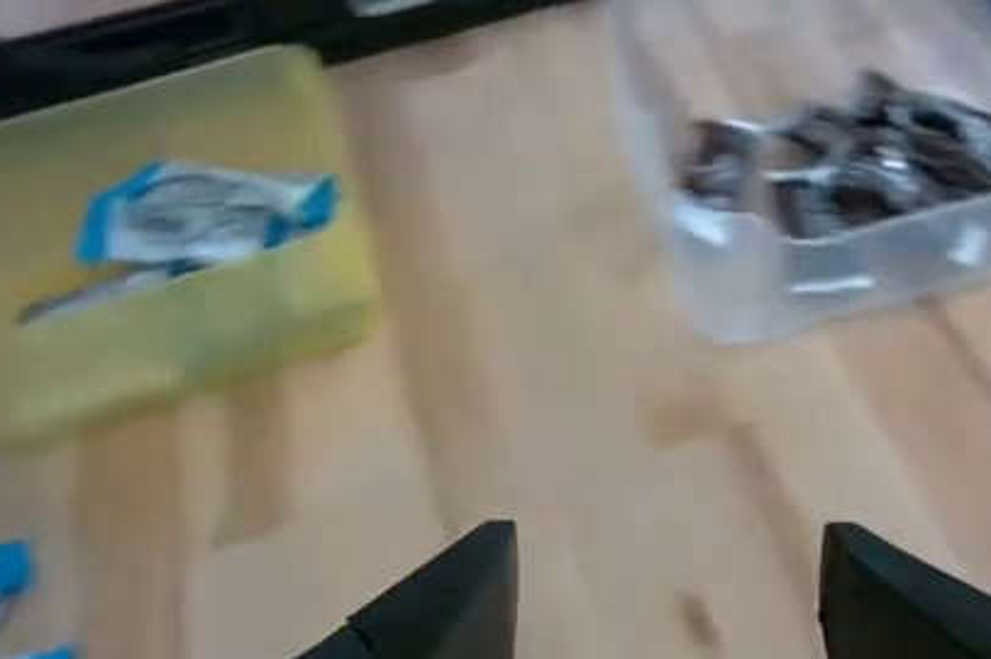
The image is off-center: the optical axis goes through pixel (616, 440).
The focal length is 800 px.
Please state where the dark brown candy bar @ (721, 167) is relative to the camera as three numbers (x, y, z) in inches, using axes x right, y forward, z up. (2.0, 14.1, 4.7)
